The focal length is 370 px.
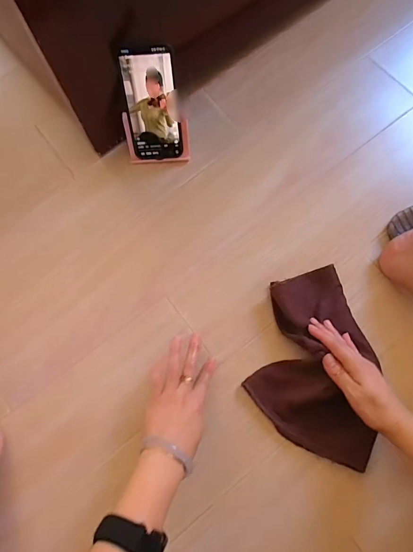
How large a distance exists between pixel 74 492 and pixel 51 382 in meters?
0.14

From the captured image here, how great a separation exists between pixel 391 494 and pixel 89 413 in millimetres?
411

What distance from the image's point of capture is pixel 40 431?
498 mm

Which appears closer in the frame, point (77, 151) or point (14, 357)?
point (14, 357)

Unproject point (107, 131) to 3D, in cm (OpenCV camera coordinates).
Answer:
(-16.4, -23.8, 60.8)

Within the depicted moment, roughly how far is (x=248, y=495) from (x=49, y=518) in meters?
0.26

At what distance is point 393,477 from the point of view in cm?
47.3

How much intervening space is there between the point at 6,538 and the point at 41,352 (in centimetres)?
22.6

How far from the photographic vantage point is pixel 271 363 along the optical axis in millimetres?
522

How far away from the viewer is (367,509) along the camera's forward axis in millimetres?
465

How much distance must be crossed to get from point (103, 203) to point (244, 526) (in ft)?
1.67

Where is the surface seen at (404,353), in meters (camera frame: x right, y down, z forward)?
(0.277, 0.108, 0.516)

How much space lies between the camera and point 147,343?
530 mm

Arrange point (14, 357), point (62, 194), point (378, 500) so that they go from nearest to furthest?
point (378, 500)
point (14, 357)
point (62, 194)

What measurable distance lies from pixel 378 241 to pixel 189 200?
0.984 ft

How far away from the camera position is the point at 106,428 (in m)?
0.51

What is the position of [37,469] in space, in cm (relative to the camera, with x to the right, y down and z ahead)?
(-22.2, 25.4, 48.4)

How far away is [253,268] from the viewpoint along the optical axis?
1.833 feet

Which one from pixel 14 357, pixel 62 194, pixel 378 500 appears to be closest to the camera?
pixel 378 500

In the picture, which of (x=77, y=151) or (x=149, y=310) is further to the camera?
(x=77, y=151)

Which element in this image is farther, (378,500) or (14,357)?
(14,357)

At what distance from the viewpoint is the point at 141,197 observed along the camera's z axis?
1.967 feet

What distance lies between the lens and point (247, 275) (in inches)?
21.97
